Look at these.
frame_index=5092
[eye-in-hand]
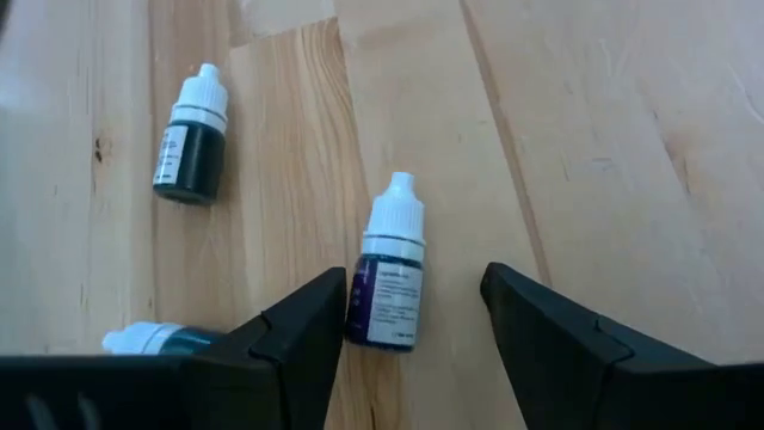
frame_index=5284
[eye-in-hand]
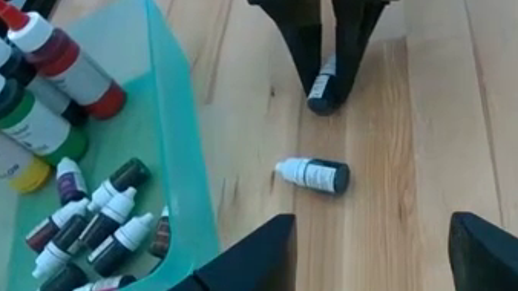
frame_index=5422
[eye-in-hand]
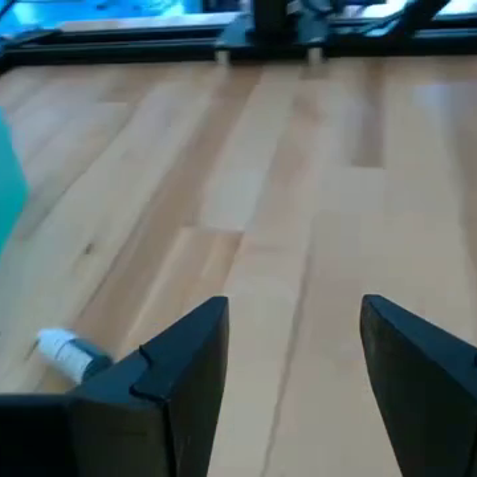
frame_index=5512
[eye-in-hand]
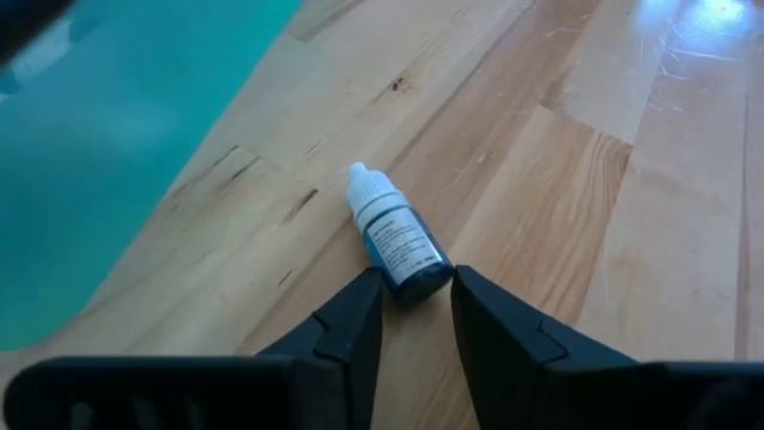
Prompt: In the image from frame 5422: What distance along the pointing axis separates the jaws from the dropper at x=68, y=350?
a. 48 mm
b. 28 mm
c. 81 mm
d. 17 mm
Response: c

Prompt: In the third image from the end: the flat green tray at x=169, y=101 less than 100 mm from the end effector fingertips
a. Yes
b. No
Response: b

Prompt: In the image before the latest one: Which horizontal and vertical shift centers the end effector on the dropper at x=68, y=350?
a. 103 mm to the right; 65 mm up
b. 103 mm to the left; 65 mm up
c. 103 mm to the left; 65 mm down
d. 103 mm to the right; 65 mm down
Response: c

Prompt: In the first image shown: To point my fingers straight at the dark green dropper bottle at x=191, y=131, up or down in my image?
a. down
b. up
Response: b

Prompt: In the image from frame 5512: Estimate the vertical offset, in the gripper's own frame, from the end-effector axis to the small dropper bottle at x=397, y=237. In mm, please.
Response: 14 mm up

